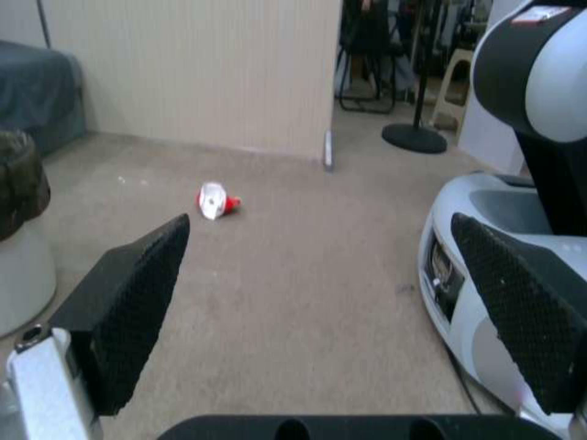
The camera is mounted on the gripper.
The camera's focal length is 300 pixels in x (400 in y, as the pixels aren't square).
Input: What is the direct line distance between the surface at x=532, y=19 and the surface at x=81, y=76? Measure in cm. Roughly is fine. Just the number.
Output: 180
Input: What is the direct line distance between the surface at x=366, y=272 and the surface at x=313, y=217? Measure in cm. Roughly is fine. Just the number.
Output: 29
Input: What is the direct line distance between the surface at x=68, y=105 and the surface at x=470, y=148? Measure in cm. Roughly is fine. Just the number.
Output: 222
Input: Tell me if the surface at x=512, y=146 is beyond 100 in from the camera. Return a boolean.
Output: False
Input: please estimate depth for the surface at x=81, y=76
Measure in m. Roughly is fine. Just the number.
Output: 1.49
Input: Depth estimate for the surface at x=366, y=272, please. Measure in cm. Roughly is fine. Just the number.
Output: 89
